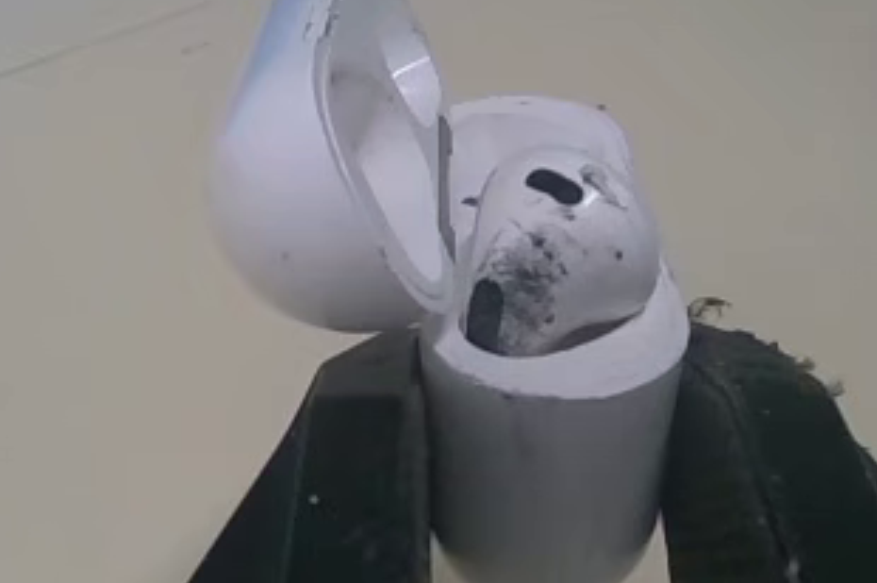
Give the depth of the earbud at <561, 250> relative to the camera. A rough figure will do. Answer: 3 inches.
